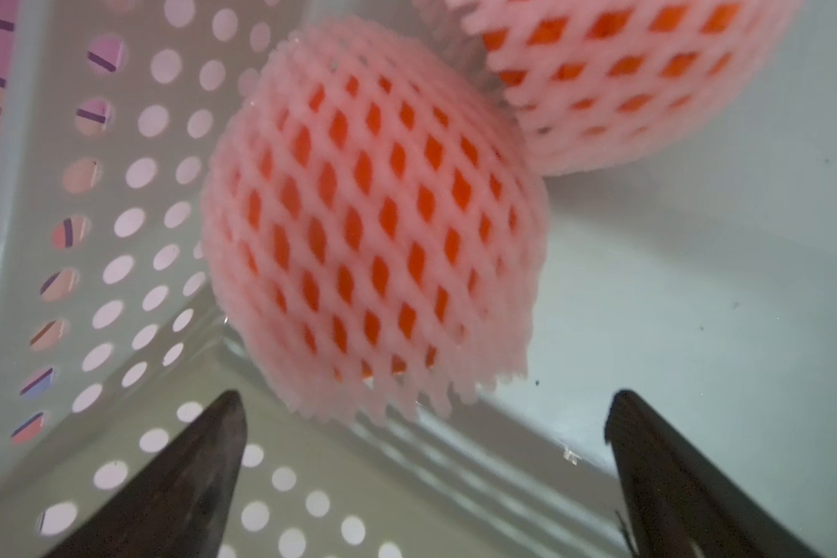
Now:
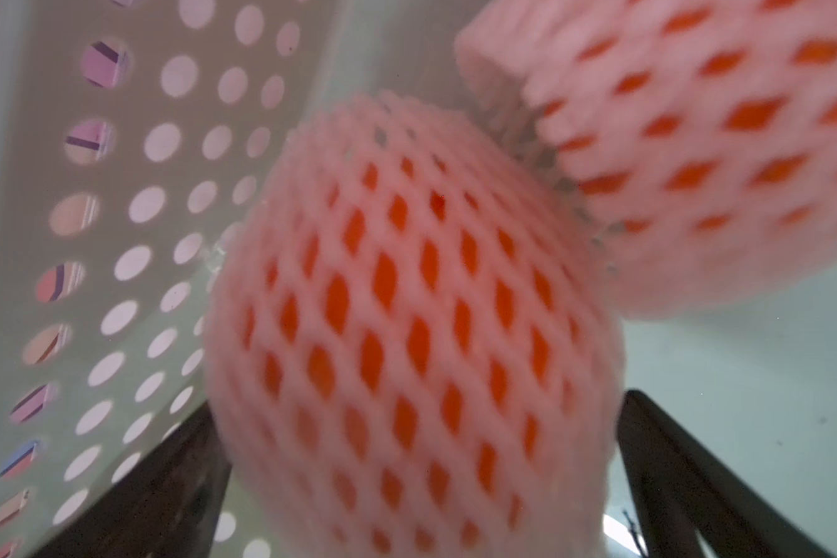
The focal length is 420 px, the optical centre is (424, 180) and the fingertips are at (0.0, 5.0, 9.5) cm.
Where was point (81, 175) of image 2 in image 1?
[101, 82]
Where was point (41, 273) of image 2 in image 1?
[68, 165]
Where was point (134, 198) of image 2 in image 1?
[142, 112]
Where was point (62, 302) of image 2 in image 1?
[83, 195]
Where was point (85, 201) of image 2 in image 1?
[104, 106]
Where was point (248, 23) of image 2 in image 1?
out of view
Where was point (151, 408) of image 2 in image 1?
[156, 319]
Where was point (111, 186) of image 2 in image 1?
[124, 97]
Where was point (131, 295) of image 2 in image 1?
[139, 204]
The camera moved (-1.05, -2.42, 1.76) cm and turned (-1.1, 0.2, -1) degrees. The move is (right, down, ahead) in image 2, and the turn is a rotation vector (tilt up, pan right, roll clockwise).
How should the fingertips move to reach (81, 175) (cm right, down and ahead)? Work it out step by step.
Same point in image 1: (101, 82)
Lens distortion: small
Without the rotation = (101, 82) rotated by (1.1, -0.2, 1) degrees = (99, 67)
Parallax in y = 67 - 175 = -108 px
Pixels from centre = 67 - 180 = -113 px
Depth = (focal length · move down - pixels from centre · move ahead) / parallax = (420 · (-2.42) - (-113) · 1.76) / (-108) = (-1016.4 - (-198.88)) / (-108) = -817.52 / (-108) = 7.6 cm
Right of the camera = (x - centre x) · depth / focal length = (81 - 424) · 7.6 / 420 = -6.2 cm
Down from the camera = (y - centre y) · depth / focal length = (175 - 180) · 7.6 / 420 = -0.1 cm
Offset = (right, down, depth) - fingertips = (-6.2, -0.1, 7.6) - (0.0, 5.0, 9.5) = (-6.2, -5.1, -1.9) cm
Between the fingers? no
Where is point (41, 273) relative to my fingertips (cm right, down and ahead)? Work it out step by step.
Same point in image 1: (68, 165)
Lens distortion: small
Without the rotation = (68, 165) rotated by (1.1, -0.2, 1) degrees = (65, 151)
Parallax in y = 151 - 273 = -122 px
Pixels from centre = 151 - 180 = -29 px
Depth = (focal length · move down - pixels from centre · move ahead) / parallax = (420 · (-2.42) - (-29) · 1.76) / (-122) = (-1016.4 - (-51.04)) / (-122) = -965.36 / (-122) = 7.9 cm
Right of the camera = (x - centre x) · depth / focal length = (41 - 424) · 7.9 / 420 = -7.2 cm
Down from the camera = (y - centre y) · depth / focal length = (273 - 180) · 7.9 / 420 = 1.7 cm
Offset = (right, down, depth) - fingertips = (-7.2, 1.7, 7.9) - (0.0, 5.0, 9.5) = (-7.2, -3.3, -1.6) cm
Between the fingers? no
